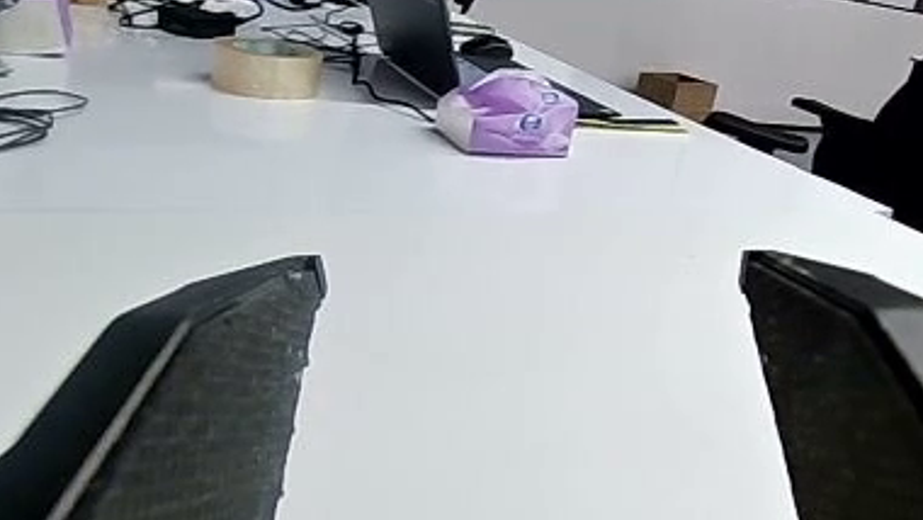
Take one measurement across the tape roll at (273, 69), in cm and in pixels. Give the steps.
Actual size ~ 10.9 cm
Edges: (212, 69), (321, 69)
Apparent size = 321 - 212 = 109 px
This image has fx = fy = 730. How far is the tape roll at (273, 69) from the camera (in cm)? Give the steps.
Distance = focal length * actual size / apparent size = 730 * 10.9 / 109 = 73.0 cm
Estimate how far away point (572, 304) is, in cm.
44.9
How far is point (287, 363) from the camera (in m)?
0.090
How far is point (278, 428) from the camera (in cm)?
8.6
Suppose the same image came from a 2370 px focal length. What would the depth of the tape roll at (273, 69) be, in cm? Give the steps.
Distance = focal length * actual size / apparent size = 2370 * 10.9 / 109 = 237.0 cm
